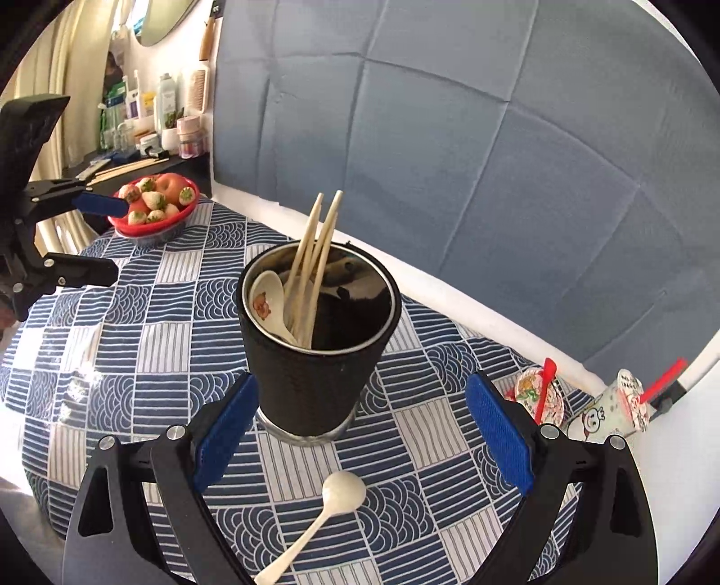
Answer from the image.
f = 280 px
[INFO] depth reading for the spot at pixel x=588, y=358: 36.9 centimeters.
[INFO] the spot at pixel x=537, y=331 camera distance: 40.4 centimeters.
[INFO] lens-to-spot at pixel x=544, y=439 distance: 6.2 centimeters.
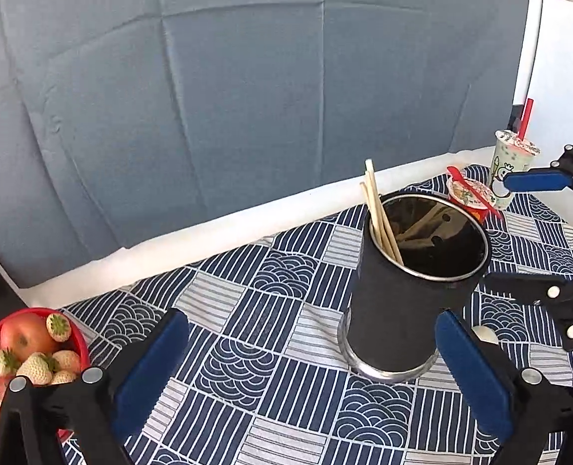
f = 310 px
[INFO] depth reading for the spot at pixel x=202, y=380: 28.9 centimeters.
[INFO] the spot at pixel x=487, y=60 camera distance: 47.6 centimeters.
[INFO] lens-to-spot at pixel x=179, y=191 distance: 41.6 centimeters.
